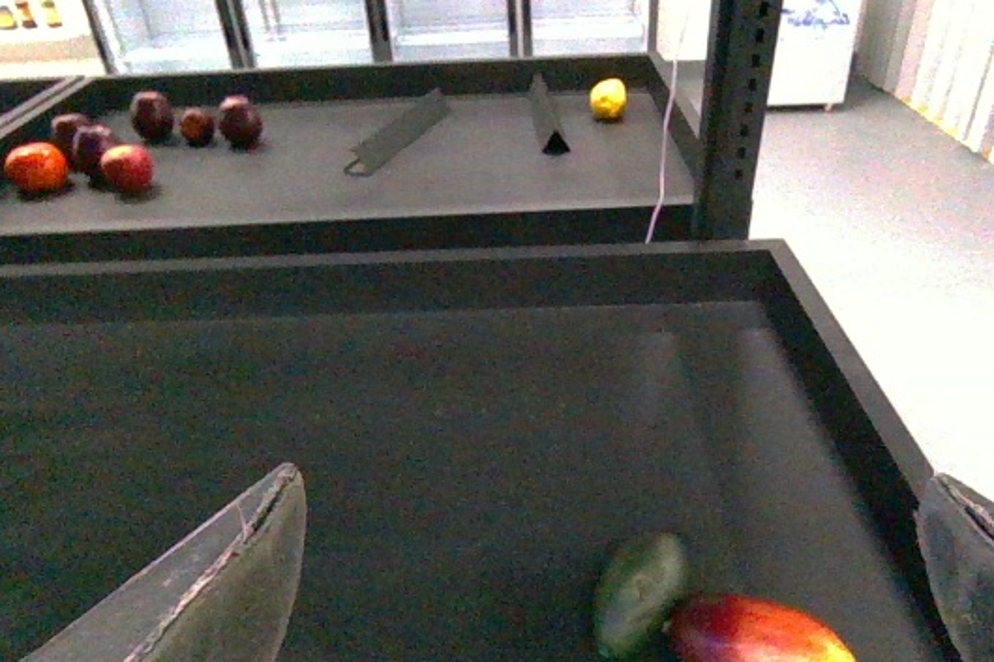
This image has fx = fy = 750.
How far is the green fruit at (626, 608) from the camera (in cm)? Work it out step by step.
Physical size ≈ 9.4 cm
Opposite edges: (599, 649), (675, 535)
Size in pixels = √((675 - 599)² + (649 - 535)²) = 137 px
Depth = focal length · physical size / size in pixels = 750 · 9.4 / 137 = 51.5 cm
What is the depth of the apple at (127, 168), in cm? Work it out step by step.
Physical size ≈ 7.4 cm
Opposite edges: (127, 145), (127, 192)
Size in pixels = 192 - 145 = 47 px
Depth = focal length · physical size / size in pixels = 750 · 7.4 / 47 = 118.1 cm
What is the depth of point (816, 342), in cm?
72.4
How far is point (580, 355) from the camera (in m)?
0.809
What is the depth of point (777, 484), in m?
0.647
